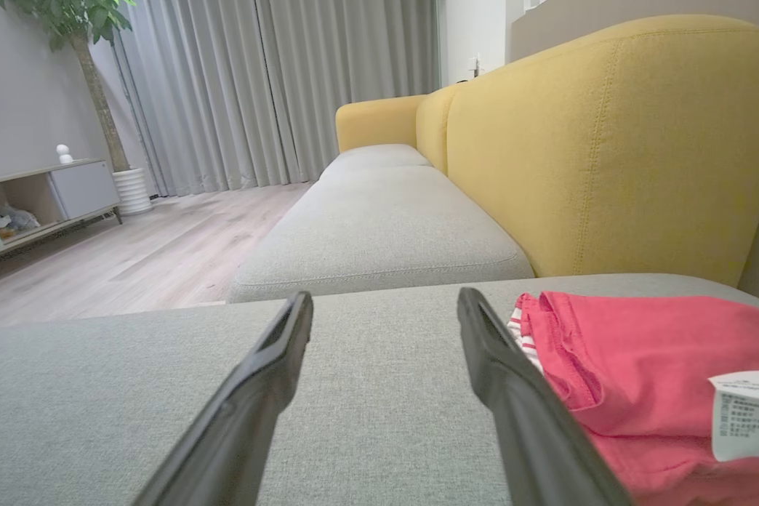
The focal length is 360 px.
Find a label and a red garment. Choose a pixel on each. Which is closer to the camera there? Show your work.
Label: pixel (749, 405), depth: about 15.0 cm
Red garment: pixel (632, 350), depth: about 20.5 cm
Depths: 15.0 < 20.5
Closer to the camera: label
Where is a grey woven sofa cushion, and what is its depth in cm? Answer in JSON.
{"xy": [384, 228], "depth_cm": 71.9}
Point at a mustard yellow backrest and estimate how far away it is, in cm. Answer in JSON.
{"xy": [616, 134], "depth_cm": 48.1}
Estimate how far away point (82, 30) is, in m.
2.51
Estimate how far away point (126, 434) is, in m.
0.26
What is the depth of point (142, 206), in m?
3.00
